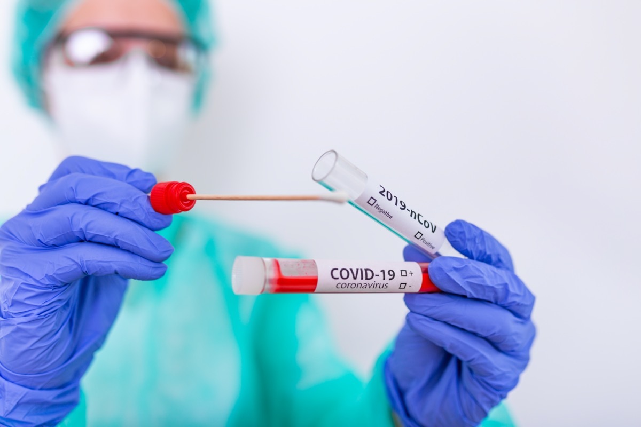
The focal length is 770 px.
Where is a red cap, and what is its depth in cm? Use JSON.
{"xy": [172, 197], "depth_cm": 39.8}
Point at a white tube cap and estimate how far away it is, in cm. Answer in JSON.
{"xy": [248, 276], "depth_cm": 36.1}
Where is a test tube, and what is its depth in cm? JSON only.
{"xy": [327, 276], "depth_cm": 37.6}
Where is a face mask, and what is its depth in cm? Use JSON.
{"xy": [119, 110], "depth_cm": 59.6}
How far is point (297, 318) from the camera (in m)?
0.603
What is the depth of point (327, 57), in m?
0.687
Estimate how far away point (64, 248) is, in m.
0.420
